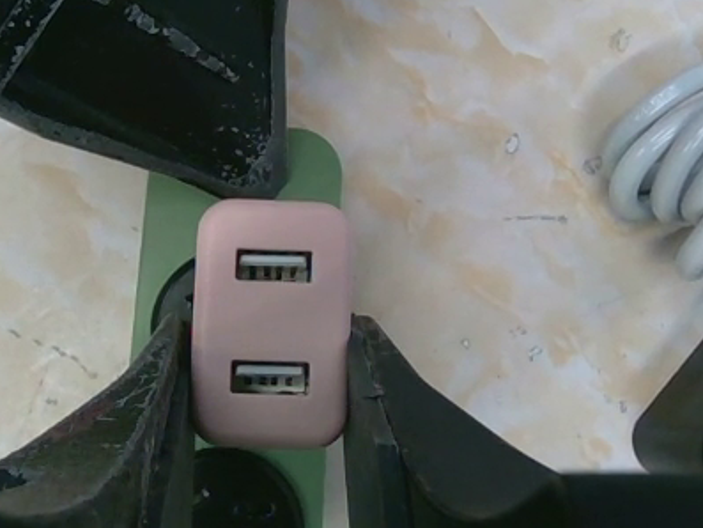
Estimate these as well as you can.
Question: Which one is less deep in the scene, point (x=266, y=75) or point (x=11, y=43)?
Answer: That would be point (x=11, y=43).

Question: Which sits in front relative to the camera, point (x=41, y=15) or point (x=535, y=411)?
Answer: Looks like point (x=41, y=15).

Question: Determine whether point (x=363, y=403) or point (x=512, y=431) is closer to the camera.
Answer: Closer: point (x=363, y=403)

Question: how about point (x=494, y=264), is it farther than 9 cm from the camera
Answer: Yes.

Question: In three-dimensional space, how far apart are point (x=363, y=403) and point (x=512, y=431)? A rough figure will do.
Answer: Approximately 12 cm.

